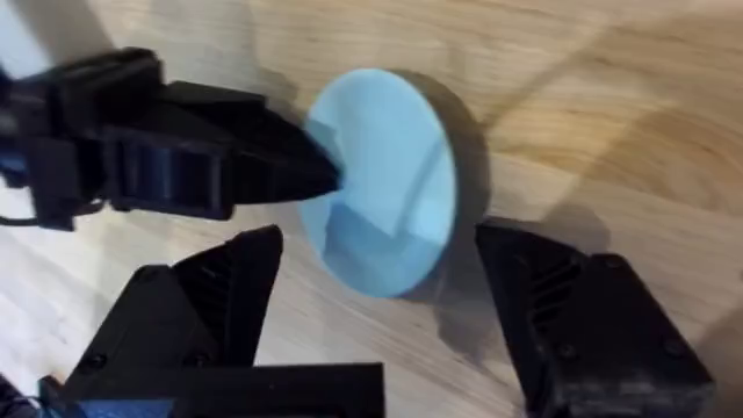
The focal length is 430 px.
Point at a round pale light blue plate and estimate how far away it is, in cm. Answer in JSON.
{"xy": [377, 224], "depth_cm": 22.1}
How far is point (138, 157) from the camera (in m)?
0.180
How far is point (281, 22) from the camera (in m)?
0.248
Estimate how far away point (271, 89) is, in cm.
26.1
